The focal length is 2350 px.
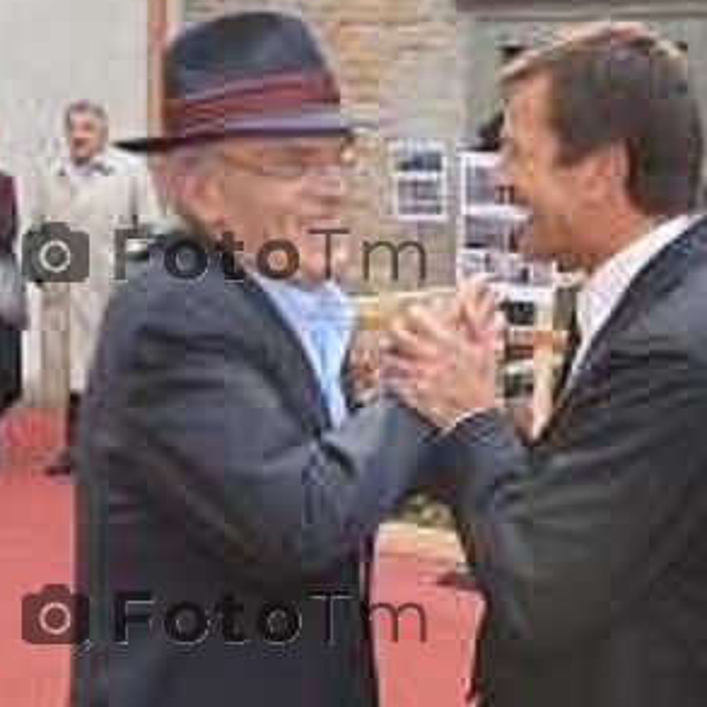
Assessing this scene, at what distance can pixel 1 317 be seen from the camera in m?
7.16

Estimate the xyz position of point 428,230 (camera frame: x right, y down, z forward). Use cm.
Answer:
(9, -15, 280)

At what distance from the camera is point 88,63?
4035 mm

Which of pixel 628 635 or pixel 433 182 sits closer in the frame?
pixel 628 635

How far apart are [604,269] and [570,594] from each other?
0.31 meters

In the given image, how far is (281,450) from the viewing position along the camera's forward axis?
6.78 feet

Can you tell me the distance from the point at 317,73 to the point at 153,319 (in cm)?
32

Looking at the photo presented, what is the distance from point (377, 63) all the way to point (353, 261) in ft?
9.90

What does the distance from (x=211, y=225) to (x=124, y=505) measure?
0.90ft

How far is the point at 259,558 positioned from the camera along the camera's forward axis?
2058 millimetres

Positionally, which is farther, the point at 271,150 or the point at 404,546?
the point at 404,546

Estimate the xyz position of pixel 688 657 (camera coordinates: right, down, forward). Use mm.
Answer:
(312, 283, 2177)

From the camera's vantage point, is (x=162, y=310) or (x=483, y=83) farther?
(x=483, y=83)

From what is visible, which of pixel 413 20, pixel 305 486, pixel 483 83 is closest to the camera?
pixel 305 486

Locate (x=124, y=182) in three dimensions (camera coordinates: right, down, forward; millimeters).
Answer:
(-337, -252, 3470)

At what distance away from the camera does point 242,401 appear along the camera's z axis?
2081 millimetres

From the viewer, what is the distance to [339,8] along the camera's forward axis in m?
4.81

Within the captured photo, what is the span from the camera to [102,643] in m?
2.24

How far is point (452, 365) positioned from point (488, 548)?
0.18 meters

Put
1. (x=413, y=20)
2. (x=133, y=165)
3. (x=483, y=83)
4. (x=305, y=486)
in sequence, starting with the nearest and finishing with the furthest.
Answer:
(x=305, y=486) → (x=133, y=165) → (x=483, y=83) → (x=413, y=20)

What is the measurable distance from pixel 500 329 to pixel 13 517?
3002 millimetres

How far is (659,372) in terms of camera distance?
2085mm

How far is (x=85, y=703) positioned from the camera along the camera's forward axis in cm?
228
